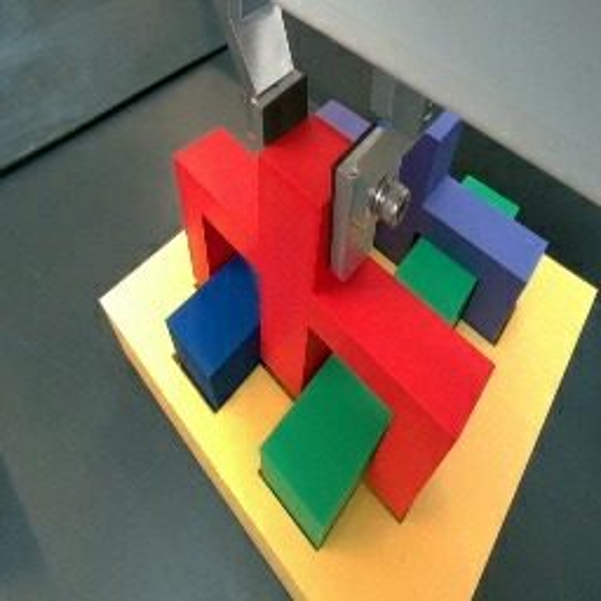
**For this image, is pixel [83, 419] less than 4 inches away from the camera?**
No.

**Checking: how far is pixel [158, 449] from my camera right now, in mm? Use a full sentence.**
From where the picture was taken, pixel [158, 449] is about 240 millimetres away.

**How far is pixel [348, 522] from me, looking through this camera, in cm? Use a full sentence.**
The camera is separated from pixel [348, 522] by 17.2 centimetres.

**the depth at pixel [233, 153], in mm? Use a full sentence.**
Pixel [233, 153] is at a depth of 185 millimetres.

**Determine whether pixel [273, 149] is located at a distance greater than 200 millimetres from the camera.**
No.

